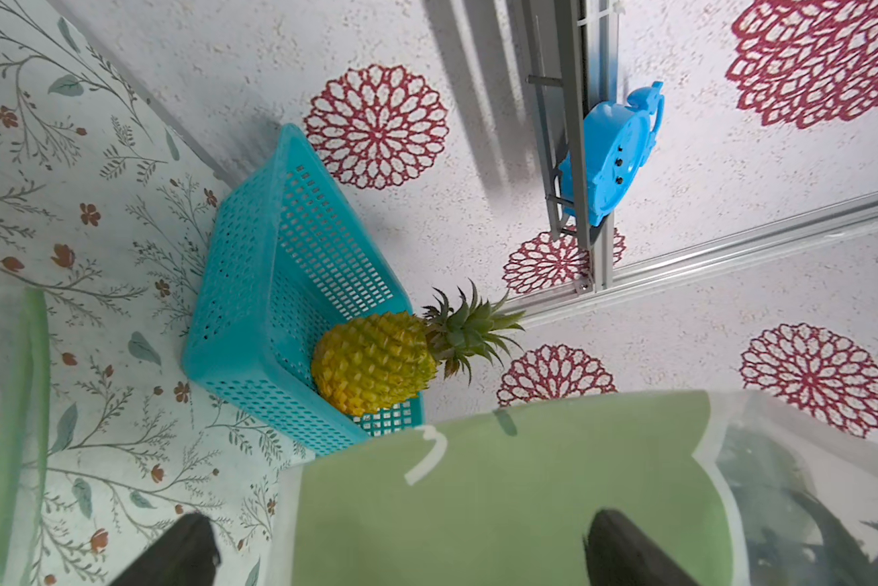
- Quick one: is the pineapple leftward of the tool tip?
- yes
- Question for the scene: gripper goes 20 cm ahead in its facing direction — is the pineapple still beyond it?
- yes
